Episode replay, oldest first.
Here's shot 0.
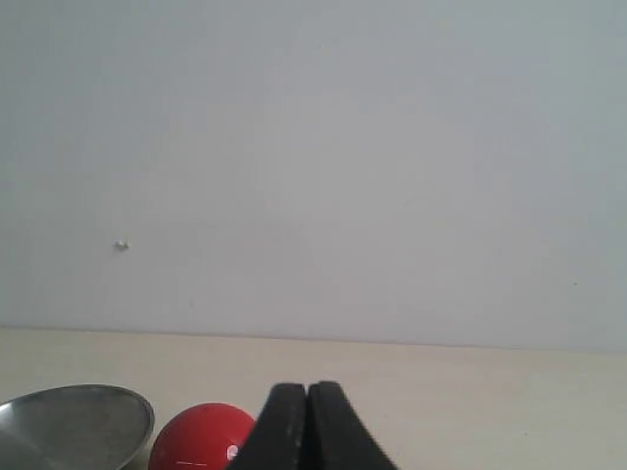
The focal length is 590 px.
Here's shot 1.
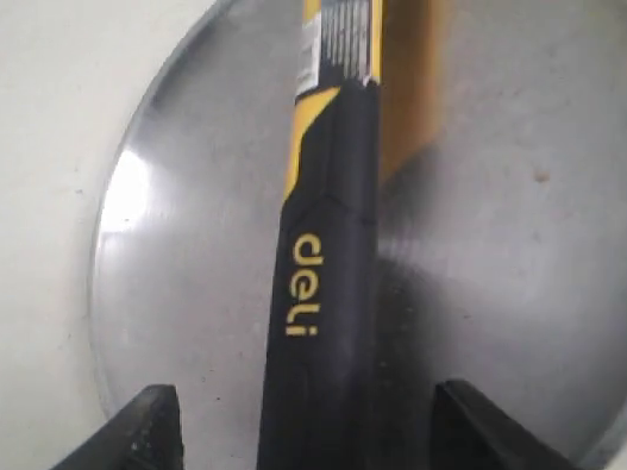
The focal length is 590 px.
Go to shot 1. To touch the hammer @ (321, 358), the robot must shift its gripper 0 cm to the right, 2 cm up and 0 cm back.
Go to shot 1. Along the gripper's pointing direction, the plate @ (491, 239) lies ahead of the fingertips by 6 cm.
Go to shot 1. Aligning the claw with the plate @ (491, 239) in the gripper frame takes 6 cm to the right and 2 cm up.
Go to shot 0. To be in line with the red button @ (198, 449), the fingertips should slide 8 cm to the left.
